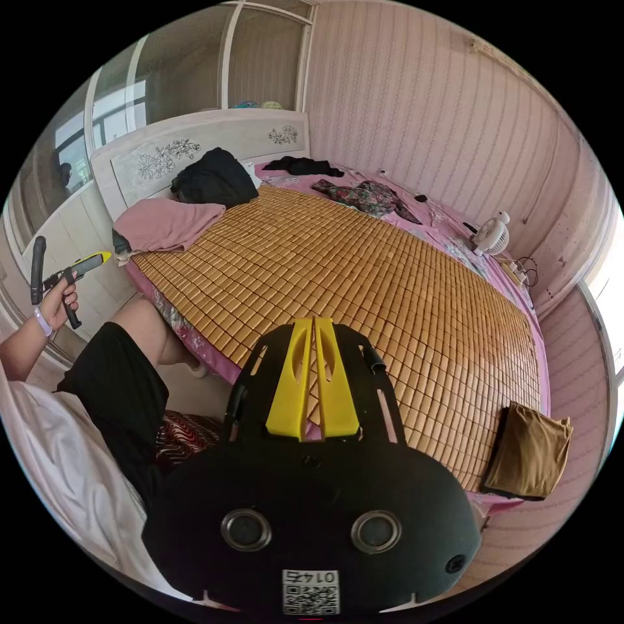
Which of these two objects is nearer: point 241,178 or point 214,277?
point 214,277

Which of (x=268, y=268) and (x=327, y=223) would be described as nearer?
(x=268, y=268)

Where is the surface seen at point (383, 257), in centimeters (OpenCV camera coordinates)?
(25.9, -22.1, 62.1)

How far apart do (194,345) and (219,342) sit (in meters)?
0.094

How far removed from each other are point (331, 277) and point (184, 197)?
0.895m

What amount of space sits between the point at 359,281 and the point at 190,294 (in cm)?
49.5

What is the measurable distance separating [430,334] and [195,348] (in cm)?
62.6

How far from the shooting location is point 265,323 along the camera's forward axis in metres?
0.415

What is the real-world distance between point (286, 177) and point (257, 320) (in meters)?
1.242

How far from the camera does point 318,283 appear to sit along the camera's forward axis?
508 millimetres

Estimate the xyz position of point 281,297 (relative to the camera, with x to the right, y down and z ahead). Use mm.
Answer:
(-82, -51, 464)

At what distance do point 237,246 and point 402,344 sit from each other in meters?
0.598

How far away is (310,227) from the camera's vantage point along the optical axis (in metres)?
0.683

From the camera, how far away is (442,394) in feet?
1.137

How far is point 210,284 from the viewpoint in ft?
1.541

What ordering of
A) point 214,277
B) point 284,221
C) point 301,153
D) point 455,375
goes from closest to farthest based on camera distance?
point 455,375 → point 214,277 → point 284,221 → point 301,153

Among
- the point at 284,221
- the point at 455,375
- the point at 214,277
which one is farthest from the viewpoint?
the point at 284,221

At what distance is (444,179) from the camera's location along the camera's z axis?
3.808 feet

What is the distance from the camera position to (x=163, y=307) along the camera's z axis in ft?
1.446

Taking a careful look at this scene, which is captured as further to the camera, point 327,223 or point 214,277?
point 327,223

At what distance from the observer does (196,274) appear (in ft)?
1.600

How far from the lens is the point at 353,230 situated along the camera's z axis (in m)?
0.711

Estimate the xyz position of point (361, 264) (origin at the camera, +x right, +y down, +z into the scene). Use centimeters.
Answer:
(16.4, -17.7, 58.3)
